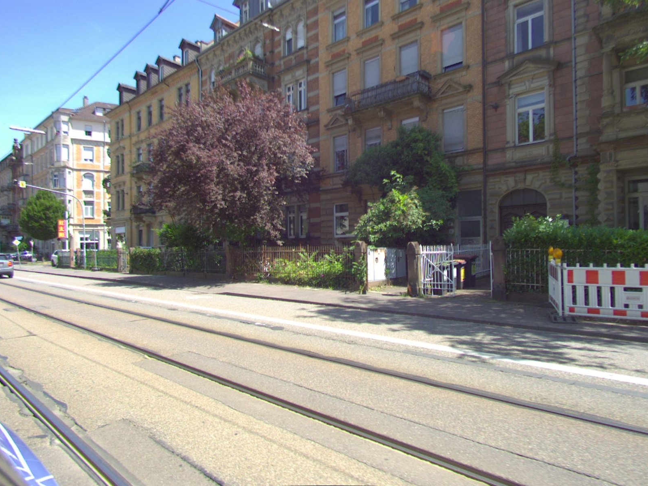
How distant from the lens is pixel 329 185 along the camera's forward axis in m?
22.2

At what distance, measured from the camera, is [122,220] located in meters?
41.2

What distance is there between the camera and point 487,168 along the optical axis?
53.5ft

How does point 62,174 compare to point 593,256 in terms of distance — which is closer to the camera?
point 593,256

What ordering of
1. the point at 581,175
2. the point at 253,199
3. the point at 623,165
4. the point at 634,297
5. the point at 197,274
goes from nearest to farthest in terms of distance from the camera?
1. the point at 634,297
2. the point at 623,165
3. the point at 581,175
4. the point at 253,199
5. the point at 197,274

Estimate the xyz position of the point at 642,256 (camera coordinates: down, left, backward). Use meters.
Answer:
(0.27, -6.72, -8.38)

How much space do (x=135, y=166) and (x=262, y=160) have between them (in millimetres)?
25700

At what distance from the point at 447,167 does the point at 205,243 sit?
1242 centimetres

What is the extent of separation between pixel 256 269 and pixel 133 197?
26.2 m

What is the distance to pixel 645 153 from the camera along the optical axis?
11.5m

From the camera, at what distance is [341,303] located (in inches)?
415

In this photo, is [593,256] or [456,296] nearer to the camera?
[593,256]

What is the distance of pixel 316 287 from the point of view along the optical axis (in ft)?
47.0

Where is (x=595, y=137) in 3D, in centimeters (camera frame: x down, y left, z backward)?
(-351, -934, -1370)

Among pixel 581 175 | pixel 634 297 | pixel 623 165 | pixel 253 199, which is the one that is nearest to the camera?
pixel 634 297

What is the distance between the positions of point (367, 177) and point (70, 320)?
41.7ft

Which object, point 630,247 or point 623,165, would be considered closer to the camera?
point 630,247

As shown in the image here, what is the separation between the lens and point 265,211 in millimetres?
17150

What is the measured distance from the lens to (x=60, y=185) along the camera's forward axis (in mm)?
56240

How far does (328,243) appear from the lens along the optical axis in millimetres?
22331

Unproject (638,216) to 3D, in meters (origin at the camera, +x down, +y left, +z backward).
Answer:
(-0.85, -10.41, -13.13)

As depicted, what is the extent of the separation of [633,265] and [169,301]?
1169 cm

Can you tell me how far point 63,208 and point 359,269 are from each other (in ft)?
172
